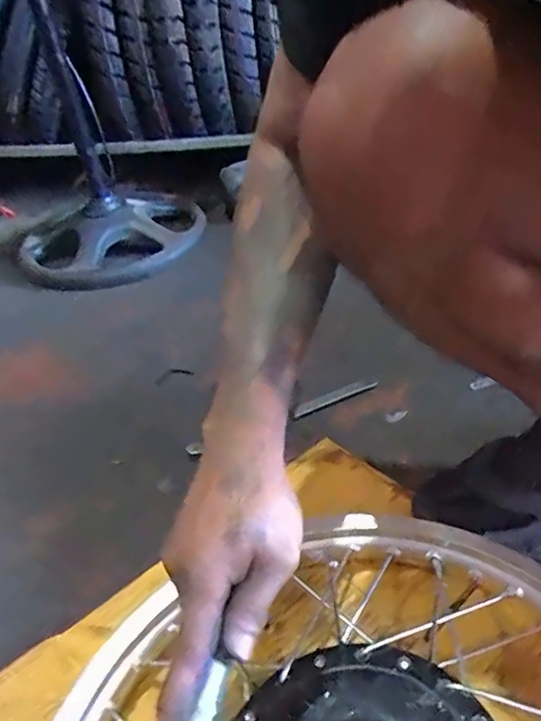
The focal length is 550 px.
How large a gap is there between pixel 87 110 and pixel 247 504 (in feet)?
3.41

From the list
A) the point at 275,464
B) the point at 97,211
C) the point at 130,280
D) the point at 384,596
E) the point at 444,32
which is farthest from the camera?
the point at 97,211

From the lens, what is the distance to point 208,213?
1280 mm

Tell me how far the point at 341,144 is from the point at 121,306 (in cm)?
82.5

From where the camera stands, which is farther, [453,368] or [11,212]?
[11,212]

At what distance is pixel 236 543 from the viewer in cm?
28.8

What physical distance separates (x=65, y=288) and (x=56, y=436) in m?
0.29

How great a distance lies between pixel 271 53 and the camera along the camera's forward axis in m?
1.11

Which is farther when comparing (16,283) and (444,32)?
(16,283)

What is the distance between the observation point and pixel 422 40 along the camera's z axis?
228 millimetres

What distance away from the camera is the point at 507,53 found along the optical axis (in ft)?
0.73

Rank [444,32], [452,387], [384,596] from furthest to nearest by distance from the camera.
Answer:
1. [452,387]
2. [384,596]
3. [444,32]

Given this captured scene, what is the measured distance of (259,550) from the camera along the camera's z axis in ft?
0.96

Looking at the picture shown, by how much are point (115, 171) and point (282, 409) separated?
1.03 meters

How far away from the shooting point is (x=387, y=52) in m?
0.24

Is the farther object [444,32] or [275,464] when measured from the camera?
[275,464]

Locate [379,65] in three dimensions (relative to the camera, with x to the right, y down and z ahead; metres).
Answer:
(0.046, -0.121, 0.238)

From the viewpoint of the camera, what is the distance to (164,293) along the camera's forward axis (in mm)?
1088

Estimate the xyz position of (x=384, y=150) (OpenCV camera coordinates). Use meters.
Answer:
(0.049, -0.088, 0.239)

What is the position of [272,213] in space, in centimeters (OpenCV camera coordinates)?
(0.2, -9.6, 37.6)

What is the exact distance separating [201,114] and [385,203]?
3.408 ft

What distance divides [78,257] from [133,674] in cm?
86.0

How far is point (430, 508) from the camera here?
51.1cm
